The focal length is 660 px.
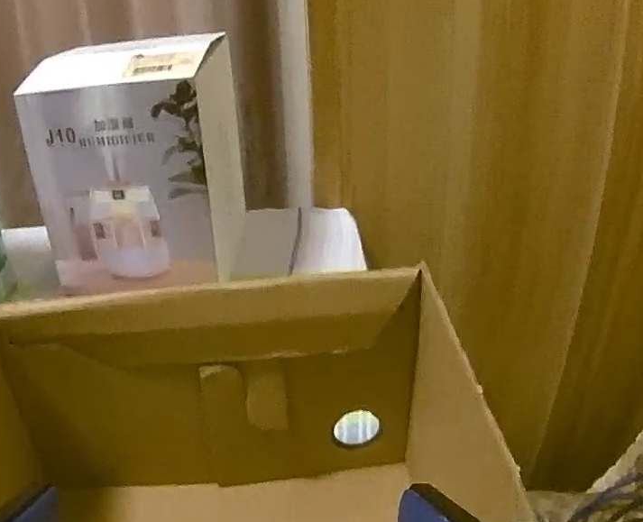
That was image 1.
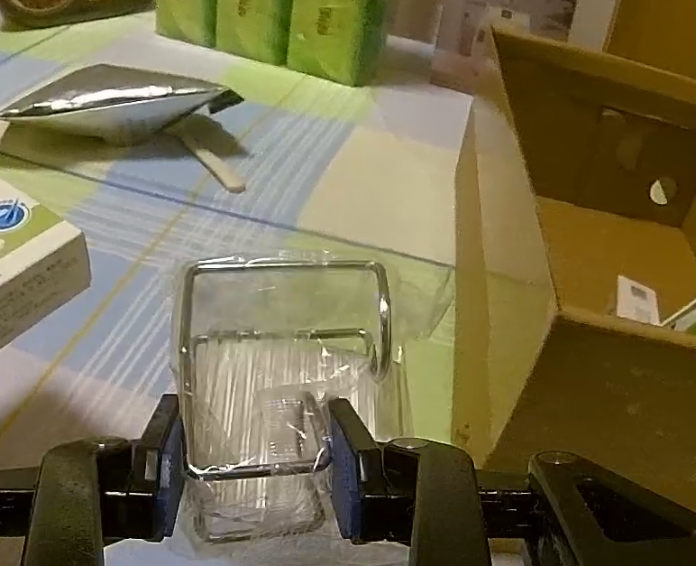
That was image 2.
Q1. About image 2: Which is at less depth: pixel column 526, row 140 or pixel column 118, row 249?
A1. pixel column 118, row 249

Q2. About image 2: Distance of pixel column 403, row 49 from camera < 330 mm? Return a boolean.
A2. False

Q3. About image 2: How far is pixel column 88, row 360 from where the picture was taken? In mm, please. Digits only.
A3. 321

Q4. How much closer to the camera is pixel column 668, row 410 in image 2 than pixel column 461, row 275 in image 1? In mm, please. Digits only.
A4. 488

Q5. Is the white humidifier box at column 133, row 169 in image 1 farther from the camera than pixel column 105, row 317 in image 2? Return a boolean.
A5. True

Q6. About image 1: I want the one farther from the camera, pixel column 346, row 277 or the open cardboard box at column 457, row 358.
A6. pixel column 346, row 277

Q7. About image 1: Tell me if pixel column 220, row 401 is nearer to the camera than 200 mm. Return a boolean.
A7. False

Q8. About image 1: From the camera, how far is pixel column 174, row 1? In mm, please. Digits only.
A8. 1270

